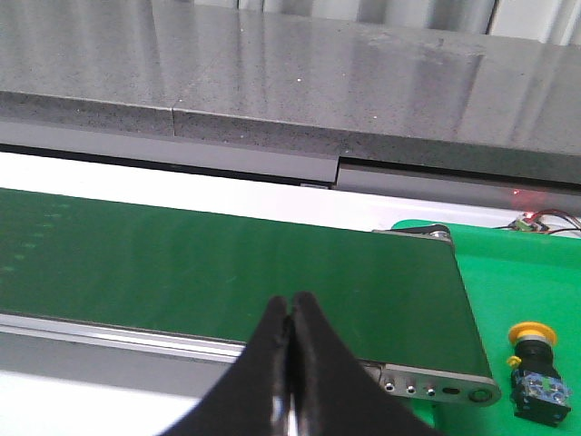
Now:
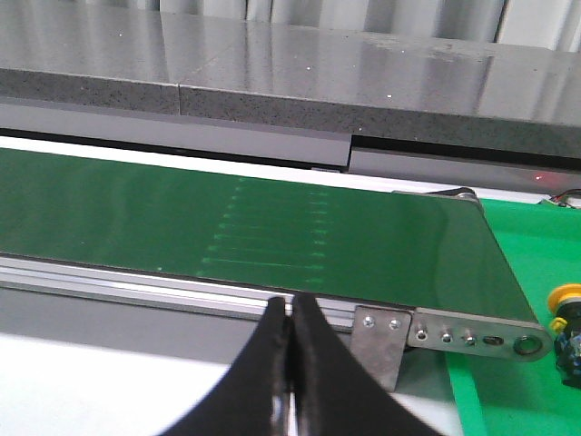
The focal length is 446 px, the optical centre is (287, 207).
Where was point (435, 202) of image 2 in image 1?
[410, 243]
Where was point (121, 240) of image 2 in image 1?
[125, 296]
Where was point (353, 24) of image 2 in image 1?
[347, 10]
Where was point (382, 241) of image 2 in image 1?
[360, 290]
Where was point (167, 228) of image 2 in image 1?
[166, 281]
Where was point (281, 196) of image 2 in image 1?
[270, 239]
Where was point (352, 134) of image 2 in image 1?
[339, 156]
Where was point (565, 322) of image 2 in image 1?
[519, 361]
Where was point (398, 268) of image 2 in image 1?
[373, 320]
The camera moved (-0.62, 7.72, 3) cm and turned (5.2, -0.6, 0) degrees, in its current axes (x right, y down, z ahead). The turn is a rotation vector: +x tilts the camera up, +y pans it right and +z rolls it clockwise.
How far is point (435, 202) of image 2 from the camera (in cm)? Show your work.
Same point in image 1: (410, 243)
Lens distortion: small
Corrected for the turn = (410, 243) rotated by (-5.2, 0.6, 0) degrees = (417, 284)
Parallax in y = 284 - 202 = 82 px
Pixels from centre = 284 - 207 = 77 px
Depth = (focal length * move down - pixels from centre * move ahead) / parallax = (446 * 7.72 - 77 * 3) / 82 = (3443.12 - 231) / 82 = 3212.12 / 82 = 39.2 cm
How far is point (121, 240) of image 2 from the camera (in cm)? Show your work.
Same point in image 1: (125, 296)
Lens distortion: small
Corrected for the turn = (125, 296) rotated by (-5.2, 0.6, 0) degrees = (127, 339)
Parallax in y = 339 - 240 = 99 px
Pixels from centre = 339 - 207 = 132 px
Depth = (focal length * move down - pixels from centre * move ahead) / parallax = (446 * 7.72 - 132 * 3) / 99 = (3443.12 - 396) / 99 = 3047.12 / 99 = 30.8 cm
